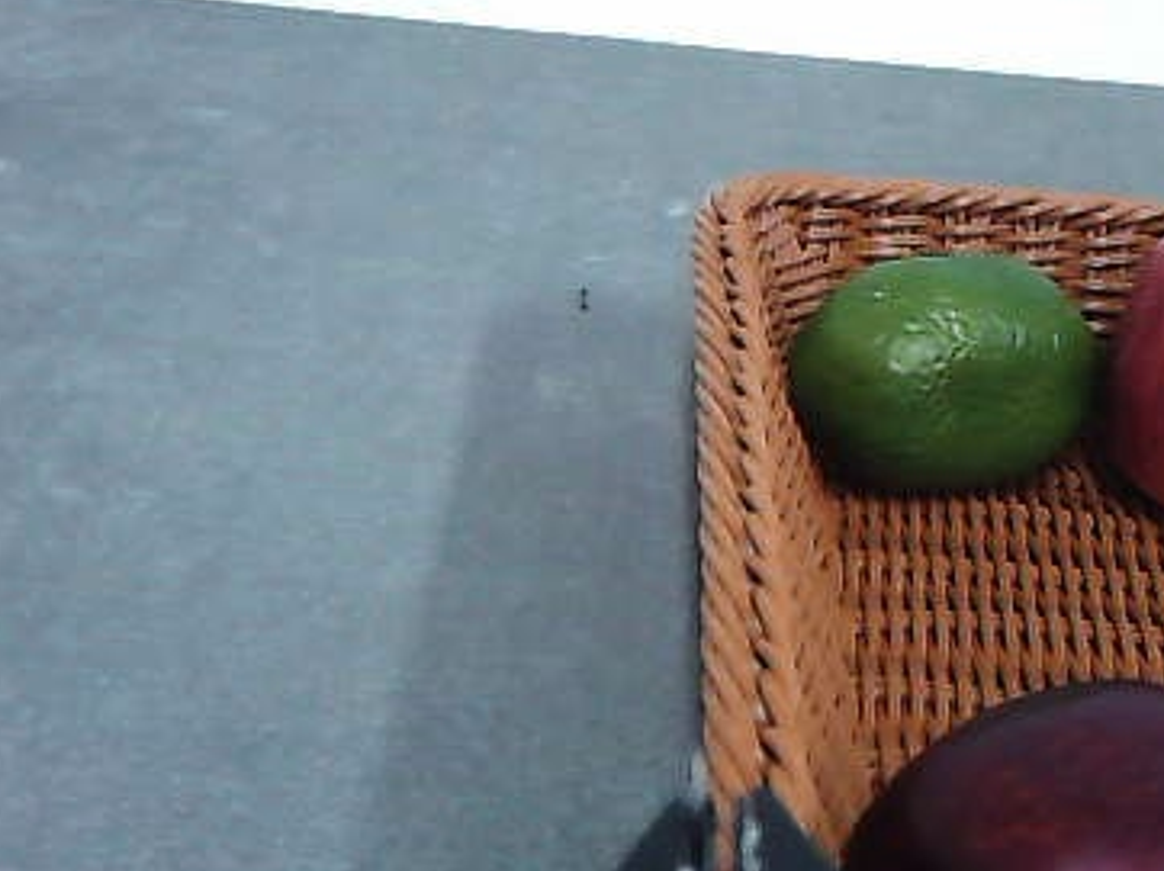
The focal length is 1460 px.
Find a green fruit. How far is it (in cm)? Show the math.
Position in the image: (940, 374)
Edge pixels: (942, 258), (942, 490)
Apparent span = 490 - 258 = 232 px
Real span ~ 5.6 cm
Depth = focal length * real span / apparent span = 1460 * 5.6 / 232 = 35.2 cm
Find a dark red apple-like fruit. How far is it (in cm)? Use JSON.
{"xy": [1091, 859], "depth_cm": 19.3}
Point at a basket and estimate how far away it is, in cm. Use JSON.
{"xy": [869, 618], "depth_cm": 32.3}
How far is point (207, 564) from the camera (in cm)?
33.4
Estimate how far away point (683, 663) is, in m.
0.322
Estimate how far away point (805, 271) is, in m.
0.398
